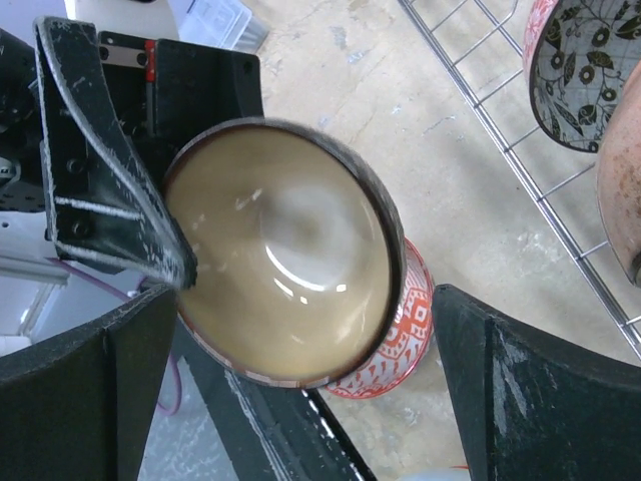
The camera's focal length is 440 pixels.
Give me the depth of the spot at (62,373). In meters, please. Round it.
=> Approx. 0.08 m
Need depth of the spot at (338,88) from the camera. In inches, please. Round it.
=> Approx. 17 in
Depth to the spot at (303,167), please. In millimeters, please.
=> Approx. 167 mm
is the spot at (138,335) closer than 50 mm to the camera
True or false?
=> False
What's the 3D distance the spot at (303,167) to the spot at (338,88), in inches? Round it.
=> Approx. 12 in
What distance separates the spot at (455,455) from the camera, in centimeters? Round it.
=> Approx. 28 cm
